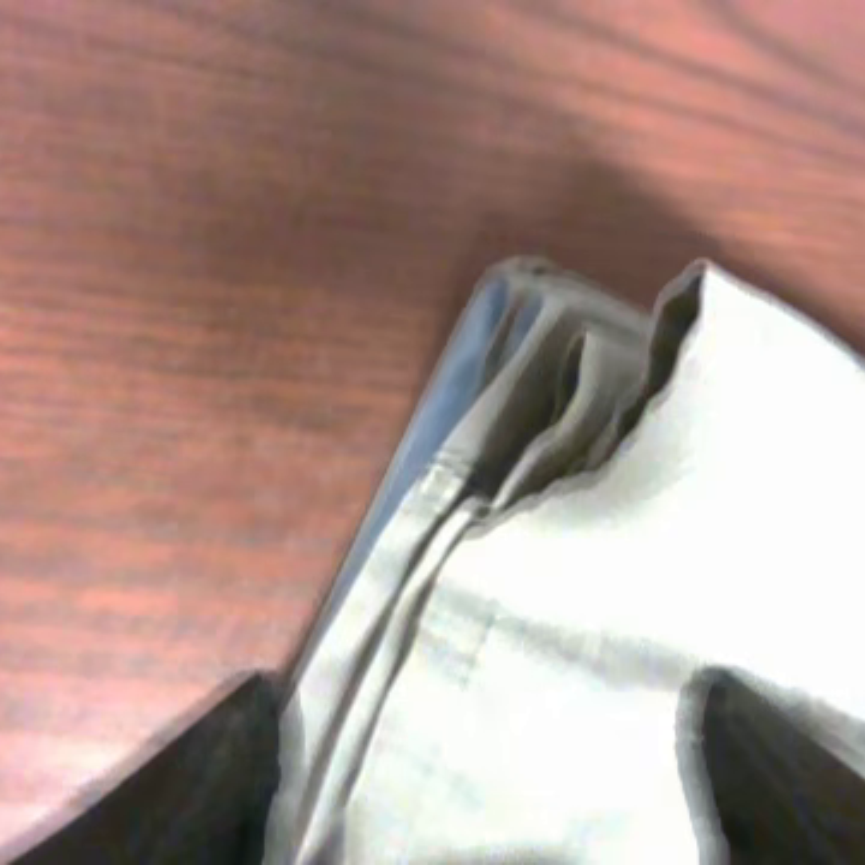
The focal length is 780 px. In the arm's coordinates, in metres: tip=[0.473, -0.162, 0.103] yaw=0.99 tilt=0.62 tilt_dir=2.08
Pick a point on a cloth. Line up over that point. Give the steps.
Cloth: at (813, 539)
Spot straight below the gripper: (356, 604)
Error right in the image ≈ 0.134 m
Error up in the image ≈ 0.015 m
Image right, in the arm's axes = (cos(yaw), sin(yaw)) = (cos(0.99), sin(0.99)) = (0.549, 0.836)
Image up, in the arm's axes = (-sin(yaw), cos(yaw)) = (-0.836, 0.549)
Move = error right * image right + error up * image up = 0.134 * (0.549, 0.836) + 0.015 * (-0.836, 0.549) = (0.061, 0.120) m
Target = tip + move = (0.473, -0.162) + (0.061, 0.120) = (0.534, -0.042) m
Length of the move = sqrt(0.061^2 + 0.120^2) = 0.135 m
Lined up before moving (within 0.02 m)? 0.135 >= 0.02, so no
